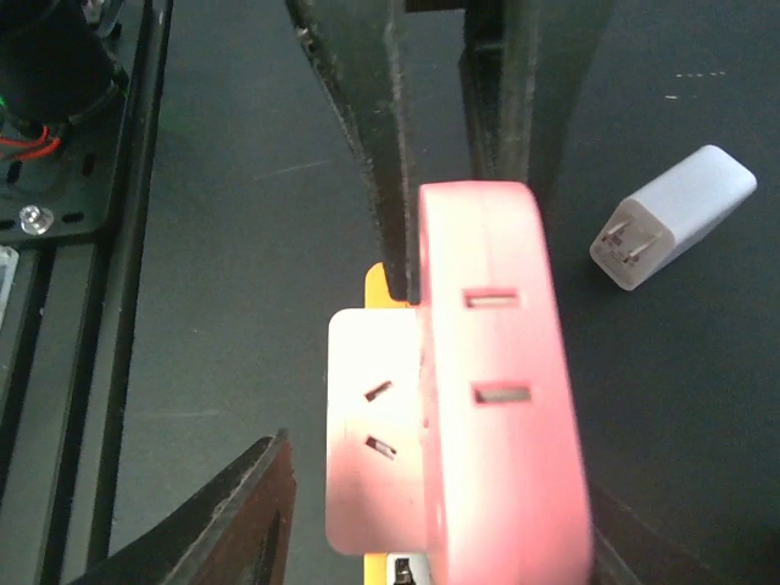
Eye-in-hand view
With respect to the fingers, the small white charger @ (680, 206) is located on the right.
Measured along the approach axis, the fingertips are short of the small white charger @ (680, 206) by 119 millimetres.
